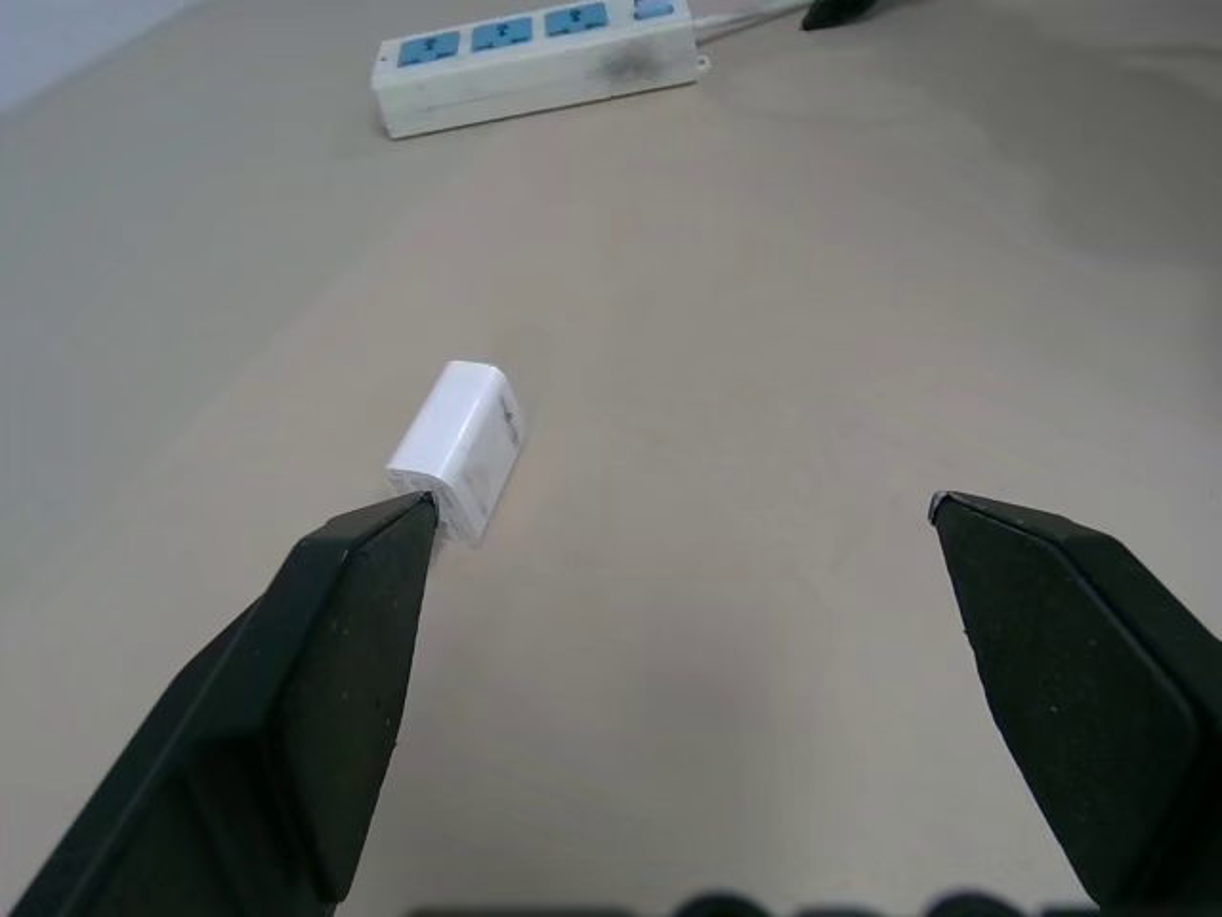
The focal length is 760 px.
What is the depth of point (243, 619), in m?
0.068
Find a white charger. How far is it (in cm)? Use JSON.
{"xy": [461, 447], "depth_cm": 21.6}
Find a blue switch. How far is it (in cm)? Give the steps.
Location: (506, 33)
Edges: (472, 39), (530, 28)
Span in pixels = √((530 - 472)² + (39 - 28)²) = 59 px
Real span ≈ 3.2 cm
Distance = focal length · real span / span in pixels = 760 · 3.2 / 59 = 41.2 cm
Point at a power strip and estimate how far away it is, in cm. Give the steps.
Location: (604, 48)
Edges: (375, 91), (694, 30)
Span in pixels = √((694 - 375)² + (91 - 30)²) = 325 px
Real span ≈ 16.6 cm
Distance = focal length · real span / span in pixels = 760 · 16.6 / 325 = 38.8 cm
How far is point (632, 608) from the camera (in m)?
0.210
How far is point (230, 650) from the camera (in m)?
0.063
